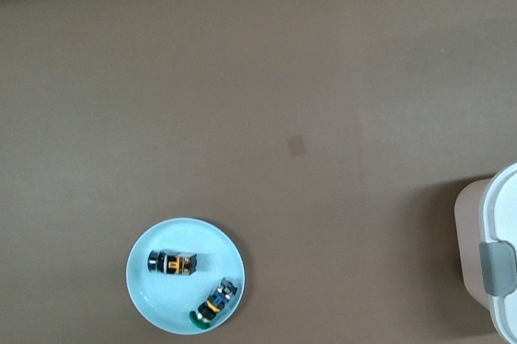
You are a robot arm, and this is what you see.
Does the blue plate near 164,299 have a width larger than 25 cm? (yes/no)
No

